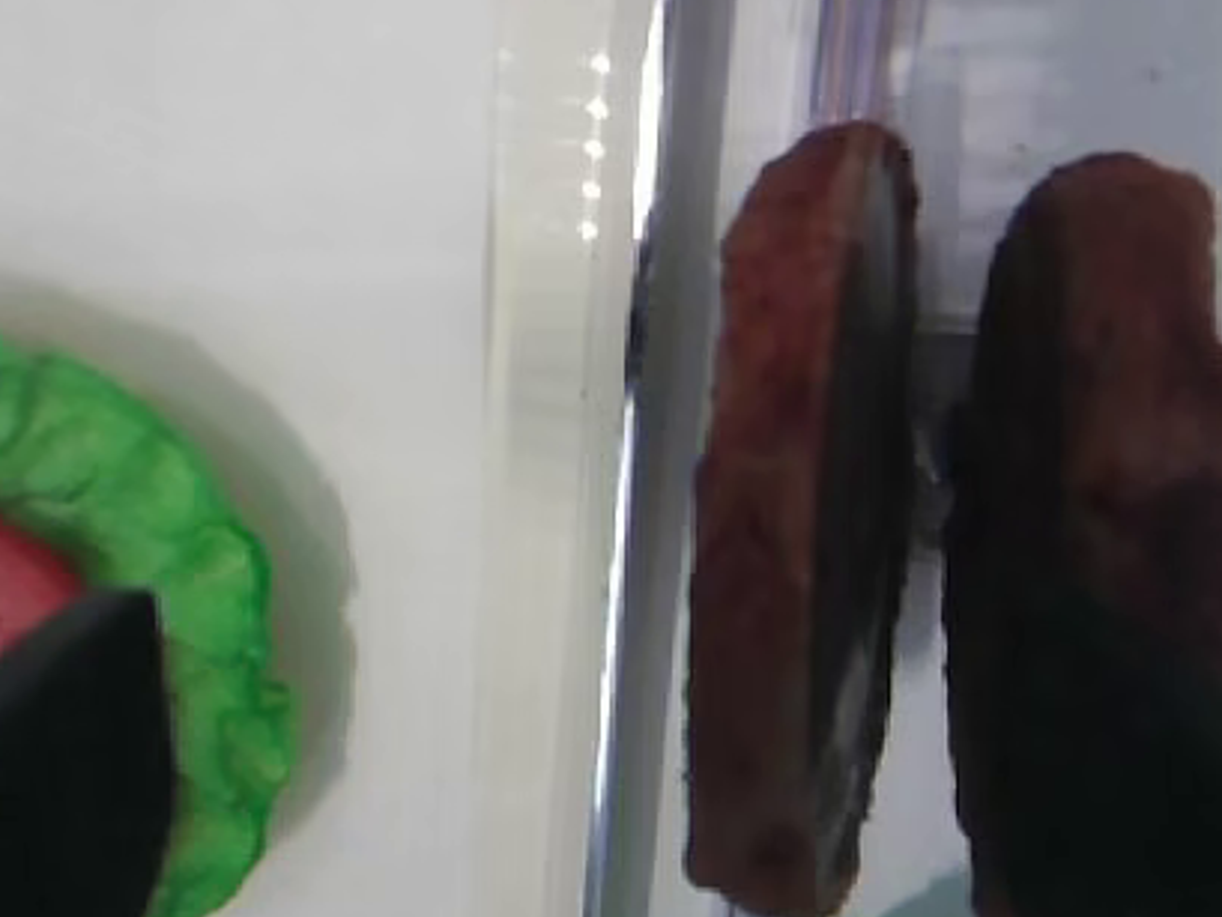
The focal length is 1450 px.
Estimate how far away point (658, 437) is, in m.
0.23
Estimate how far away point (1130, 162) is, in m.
0.16
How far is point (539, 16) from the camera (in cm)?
21.5
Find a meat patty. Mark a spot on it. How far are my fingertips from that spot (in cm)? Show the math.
Where the fingertips would meet: pixel (579, 683), depth ≈ 12.2 cm
Meat patty: pixel (805, 482), depth ≈ 13.6 cm
Ahead = object depth − fingertip depth = 13.6 − 12.2 = 1.4 cm
Right of the fingertips ≈ 2.1 cm
Down from the fingertips ≈ -1.6 cm
Total distance = √(ahead² + right² + down²) = √(1.4² + 2.1² + (-1.6)²) = 3.0 cm
